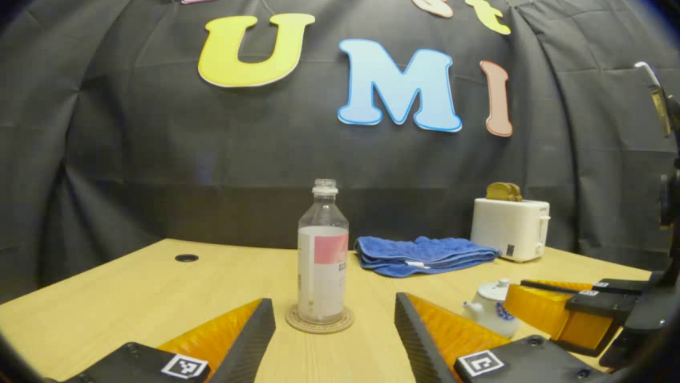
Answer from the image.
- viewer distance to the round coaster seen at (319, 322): 30.6 cm.
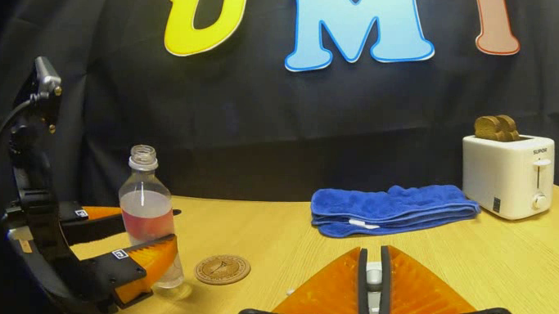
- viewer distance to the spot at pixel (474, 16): 46.2 cm.
